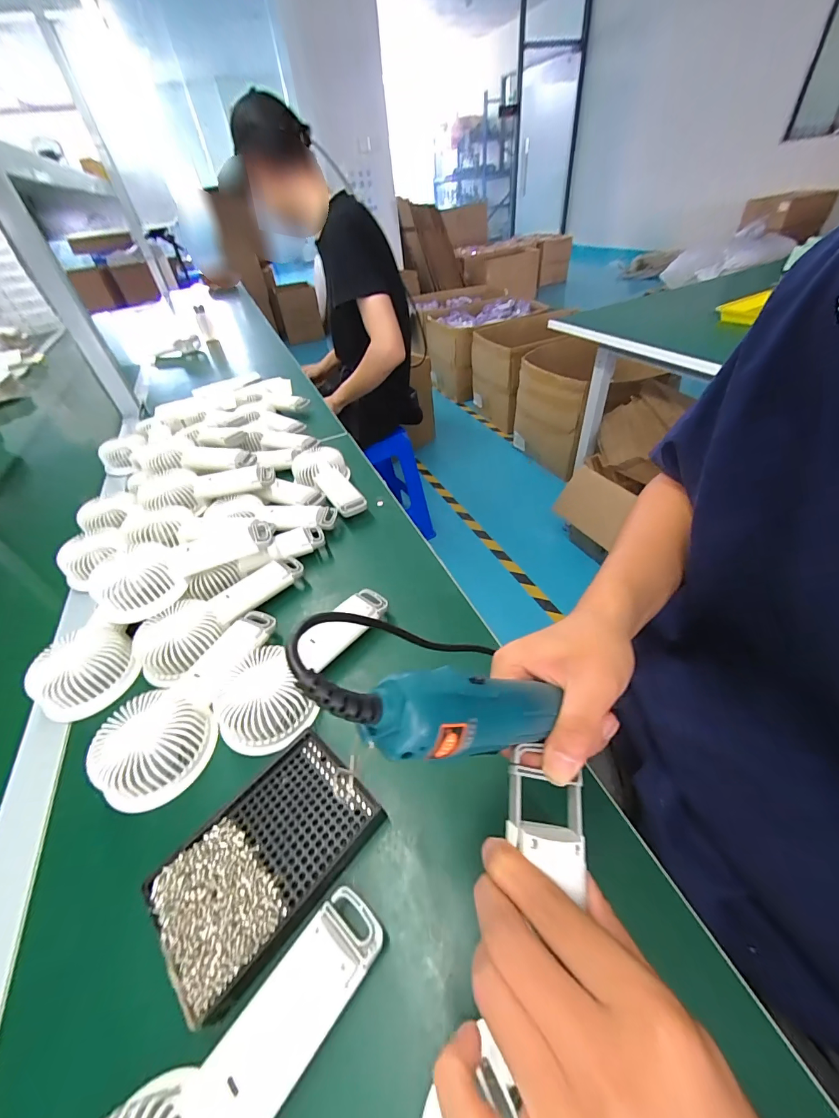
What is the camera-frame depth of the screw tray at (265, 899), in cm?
26.9
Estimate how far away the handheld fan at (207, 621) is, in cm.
42.7
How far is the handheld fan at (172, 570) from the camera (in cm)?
43.3
